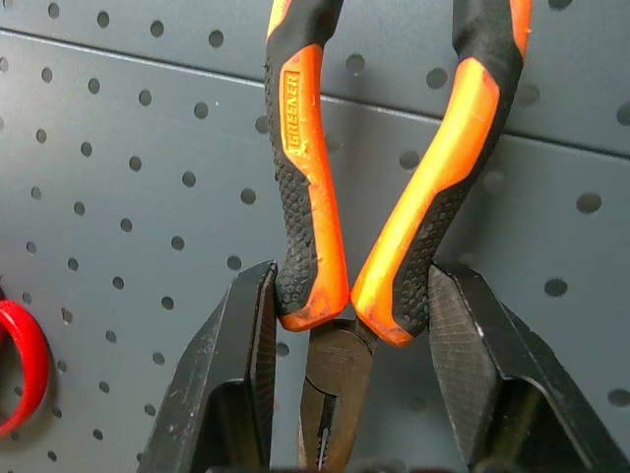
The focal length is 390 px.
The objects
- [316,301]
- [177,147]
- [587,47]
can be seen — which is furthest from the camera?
[177,147]

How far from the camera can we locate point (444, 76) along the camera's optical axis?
12.1 cm

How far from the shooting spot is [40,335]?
0.19 metres

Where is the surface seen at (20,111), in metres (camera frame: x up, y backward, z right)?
(0.057, -0.173, -0.132)

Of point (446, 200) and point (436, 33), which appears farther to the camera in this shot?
point (436, 33)

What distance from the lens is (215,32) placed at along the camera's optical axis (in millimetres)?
141

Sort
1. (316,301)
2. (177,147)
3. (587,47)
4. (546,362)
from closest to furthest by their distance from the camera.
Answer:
(546,362) → (316,301) → (587,47) → (177,147)

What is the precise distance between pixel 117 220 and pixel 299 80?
0.389ft

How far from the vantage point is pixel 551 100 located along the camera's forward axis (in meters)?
0.11

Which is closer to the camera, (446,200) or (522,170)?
(446,200)

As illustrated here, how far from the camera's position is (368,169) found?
0.434 feet

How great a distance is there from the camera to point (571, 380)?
6.3cm

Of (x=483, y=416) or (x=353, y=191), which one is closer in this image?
(x=483, y=416)

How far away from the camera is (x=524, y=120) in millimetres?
117

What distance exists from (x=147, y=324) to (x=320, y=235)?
11.9cm

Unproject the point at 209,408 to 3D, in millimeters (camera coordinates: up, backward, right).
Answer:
(-27, -60, -16)

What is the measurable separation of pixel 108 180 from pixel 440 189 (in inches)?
5.60

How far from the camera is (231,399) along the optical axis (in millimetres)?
63

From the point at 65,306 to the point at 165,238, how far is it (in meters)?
0.07

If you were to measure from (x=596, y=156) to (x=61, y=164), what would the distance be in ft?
0.67

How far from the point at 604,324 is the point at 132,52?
196mm

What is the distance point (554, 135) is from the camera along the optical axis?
0.12 m

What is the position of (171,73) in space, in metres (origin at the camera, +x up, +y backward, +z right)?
(0.064, -0.149, -0.054)
